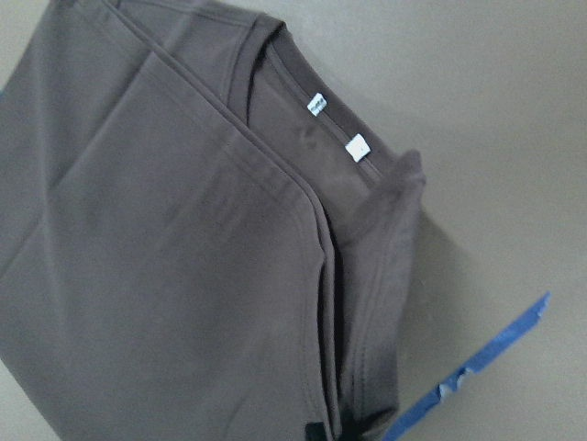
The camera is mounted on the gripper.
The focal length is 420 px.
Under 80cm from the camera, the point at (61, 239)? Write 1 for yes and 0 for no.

1

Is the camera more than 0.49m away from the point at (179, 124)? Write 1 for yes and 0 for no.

0

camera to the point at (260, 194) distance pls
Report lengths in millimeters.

321mm

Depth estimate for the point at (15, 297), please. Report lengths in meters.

0.387m

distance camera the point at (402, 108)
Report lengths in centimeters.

29.3cm

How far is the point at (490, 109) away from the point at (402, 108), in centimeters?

5.6cm

